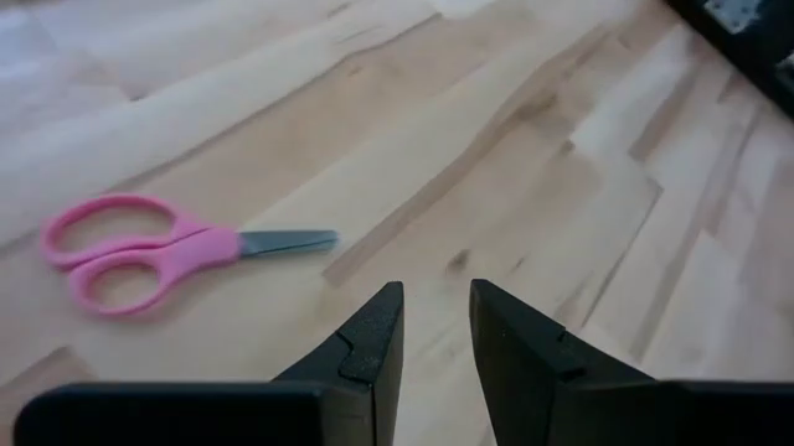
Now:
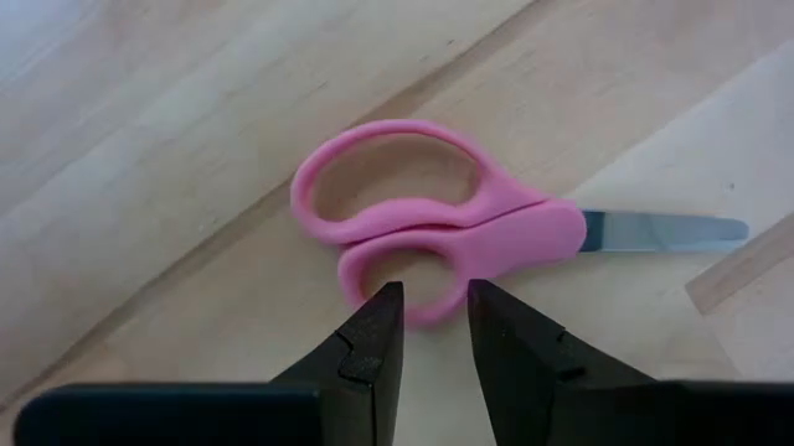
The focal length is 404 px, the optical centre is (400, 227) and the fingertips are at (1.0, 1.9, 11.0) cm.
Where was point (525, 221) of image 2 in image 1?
[200, 238]
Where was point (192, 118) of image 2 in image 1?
out of view
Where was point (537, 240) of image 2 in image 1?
[210, 248]
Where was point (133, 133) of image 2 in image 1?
out of view
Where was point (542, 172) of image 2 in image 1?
[217, 217]
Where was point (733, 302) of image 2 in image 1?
[355, 278]
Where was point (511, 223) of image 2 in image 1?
[192, 240]
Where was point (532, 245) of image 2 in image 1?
[207, 251]
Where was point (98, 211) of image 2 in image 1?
out of view
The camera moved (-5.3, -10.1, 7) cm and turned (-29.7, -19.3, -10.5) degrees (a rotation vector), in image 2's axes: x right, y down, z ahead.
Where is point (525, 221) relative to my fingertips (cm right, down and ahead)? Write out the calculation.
Same point in image 1: (200, 238)
Lens distortion: small
Without the rotation = (200, 238) rotated by (29.7, 19.3, 10.5) degrees = (357, -7)
Shift in y = -7 - 221 = -228 px
Pixels from centre = -7 - 227 = -234 px
Depth = (focal length * move down - pixels from centre * move ahead) / shift = (404 * (-10.1) - (-234) * 7) / (-228) = (-4080.4 - (-1638)) / (-228) = -2442.4 / (-228) = 10.7 cm
Right of the camera = (x - centre x) * depth / focal length = (525 - 400) * 10.7 / 404 = 3.3 cm
Down from the camera = (y - centre y) * depth / focal length = (221 - 227) * 10.7 / 404 = -0.2 cm
Offset = (right, down, depth) - fingertips = (3.3, -0.2, 10.7) - (1.0, 1.9, 11.0) = (2.3, -2.1, -0.3) cm
Would the fingertips close on that exact spot? no
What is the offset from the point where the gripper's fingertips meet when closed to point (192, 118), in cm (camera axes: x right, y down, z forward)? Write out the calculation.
Same point in image 1: out of view, so can't triangulate
Depth by eye: about 10.3 cm
Right of the camera = (x - centre x) * depth / focal length = (192 - 400) * 10.3 / 404 = -5.3 cm
Down from the camera = (y - centre y) * depth / focal length = (118 - 227) * 10.3 / 404 = -2.8 cm
Offset = (right, down, depth) - fingertips = (-5.3, -2.8, 10.3) - (1.0, 1.9, 11.0) = (-6.3, -4.7, -0.7) cm
Would the fingertips close on that exact spot? no
